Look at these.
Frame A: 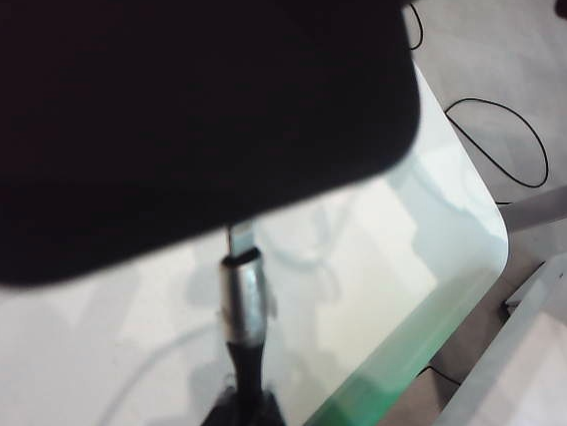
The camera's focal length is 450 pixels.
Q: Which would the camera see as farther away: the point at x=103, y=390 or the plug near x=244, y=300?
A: The point at x=103, y=390.
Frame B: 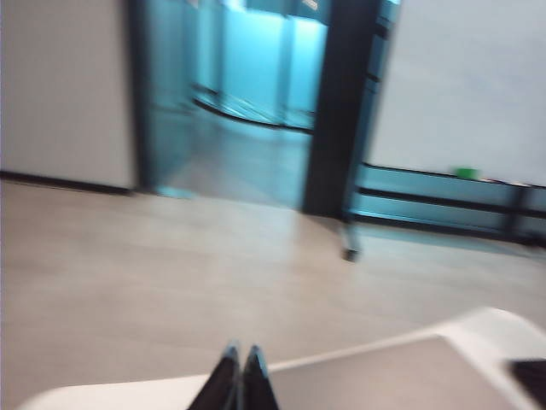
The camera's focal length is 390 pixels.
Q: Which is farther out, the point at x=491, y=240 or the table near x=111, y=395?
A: The point at x=491, y=240.
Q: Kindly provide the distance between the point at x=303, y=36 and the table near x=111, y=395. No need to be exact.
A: Around 377 centimeters.
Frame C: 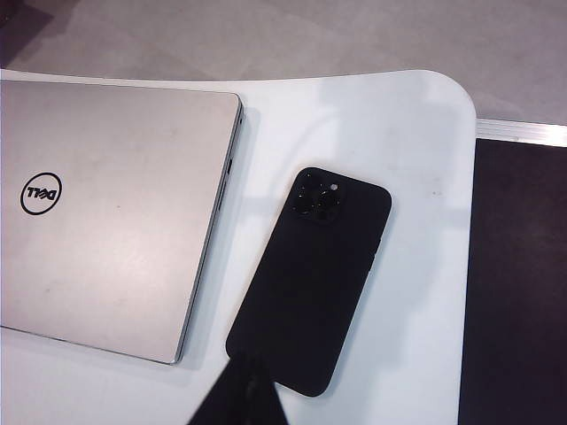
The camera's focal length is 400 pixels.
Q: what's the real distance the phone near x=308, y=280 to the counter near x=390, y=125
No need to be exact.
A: Around 15 centimeters.
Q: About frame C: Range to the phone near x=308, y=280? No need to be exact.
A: Around 30 centimeters.
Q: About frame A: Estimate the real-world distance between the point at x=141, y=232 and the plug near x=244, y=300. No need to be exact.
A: Around 4 centimeters.
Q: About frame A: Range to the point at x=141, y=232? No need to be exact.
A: Around 6 centimeters.
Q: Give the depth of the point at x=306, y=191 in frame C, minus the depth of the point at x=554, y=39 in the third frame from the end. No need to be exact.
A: -199 centimeters.
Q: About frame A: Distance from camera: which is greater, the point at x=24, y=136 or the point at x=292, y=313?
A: The point at x=292, y=313.
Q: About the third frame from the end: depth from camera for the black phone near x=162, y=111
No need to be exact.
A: Around 7 centimeters.
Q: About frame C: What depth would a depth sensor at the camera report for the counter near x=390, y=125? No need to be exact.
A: Around 34 centimeters.
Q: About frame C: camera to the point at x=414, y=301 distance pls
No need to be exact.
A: Around 29 centimeters.
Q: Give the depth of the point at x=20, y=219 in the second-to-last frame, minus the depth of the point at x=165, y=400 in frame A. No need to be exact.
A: 179 centimeters.
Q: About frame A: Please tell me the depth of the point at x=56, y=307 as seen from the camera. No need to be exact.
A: Around 21 centimeters.
